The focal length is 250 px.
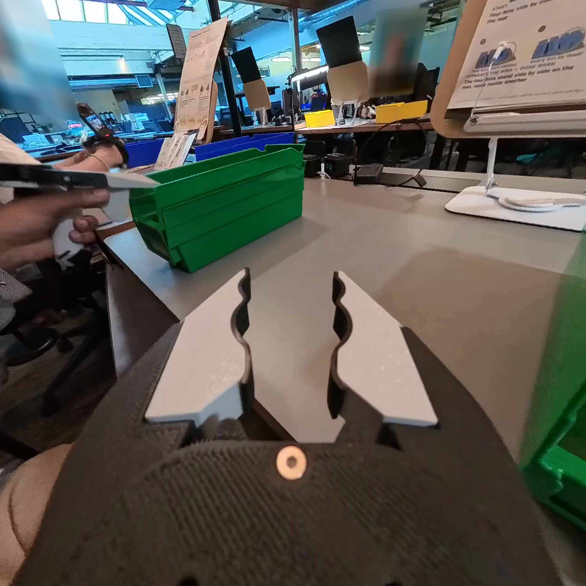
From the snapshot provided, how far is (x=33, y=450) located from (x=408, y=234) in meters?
1.091

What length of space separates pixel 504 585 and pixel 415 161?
288.6 centimetres

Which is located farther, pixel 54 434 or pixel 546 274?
pixel 54 434

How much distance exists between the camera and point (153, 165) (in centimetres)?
130.1

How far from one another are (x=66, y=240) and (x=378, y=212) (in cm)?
48.9

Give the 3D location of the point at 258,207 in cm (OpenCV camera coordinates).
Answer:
(-5.8, -14.3, 41.4)

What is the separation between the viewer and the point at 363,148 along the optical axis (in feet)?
6.564

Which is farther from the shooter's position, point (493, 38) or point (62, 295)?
point (62, 295)

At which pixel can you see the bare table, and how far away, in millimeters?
[396, 253], 358 millimeters

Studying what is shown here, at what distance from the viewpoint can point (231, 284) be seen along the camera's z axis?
0.377 feet

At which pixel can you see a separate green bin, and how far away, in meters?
(564,428), 0.099 meters

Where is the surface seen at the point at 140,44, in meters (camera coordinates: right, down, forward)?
(-3.025, -4.938, 4.878)

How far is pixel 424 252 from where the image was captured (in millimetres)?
353

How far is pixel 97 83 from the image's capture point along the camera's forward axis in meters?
4.862

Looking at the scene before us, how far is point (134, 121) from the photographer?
4.886 m

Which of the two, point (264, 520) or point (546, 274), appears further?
point (546, 274)

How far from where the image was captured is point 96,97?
4876 mm

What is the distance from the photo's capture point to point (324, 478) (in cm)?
4.8

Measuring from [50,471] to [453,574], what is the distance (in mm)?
375
